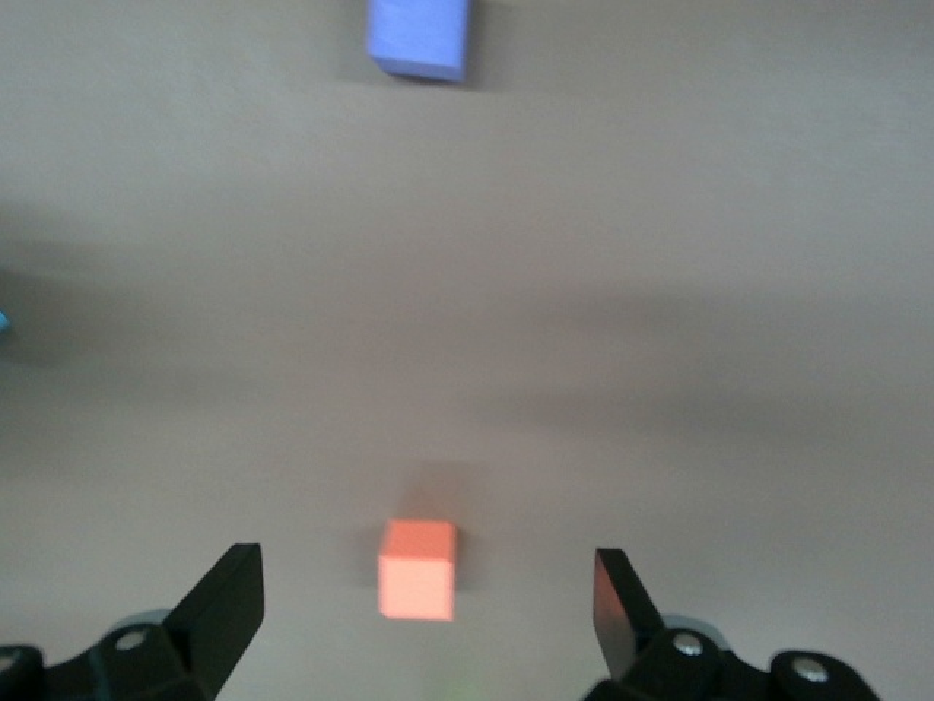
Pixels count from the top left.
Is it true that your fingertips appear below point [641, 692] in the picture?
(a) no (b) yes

a

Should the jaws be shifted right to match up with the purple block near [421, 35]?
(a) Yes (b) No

b

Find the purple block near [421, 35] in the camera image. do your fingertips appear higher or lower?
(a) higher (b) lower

b

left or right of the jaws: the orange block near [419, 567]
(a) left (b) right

a

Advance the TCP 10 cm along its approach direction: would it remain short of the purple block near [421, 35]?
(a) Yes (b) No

a

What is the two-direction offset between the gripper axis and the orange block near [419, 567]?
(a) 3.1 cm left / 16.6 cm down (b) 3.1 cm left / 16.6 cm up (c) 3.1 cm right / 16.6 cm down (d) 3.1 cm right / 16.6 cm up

a

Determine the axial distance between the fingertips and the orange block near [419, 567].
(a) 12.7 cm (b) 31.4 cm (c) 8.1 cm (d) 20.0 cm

b

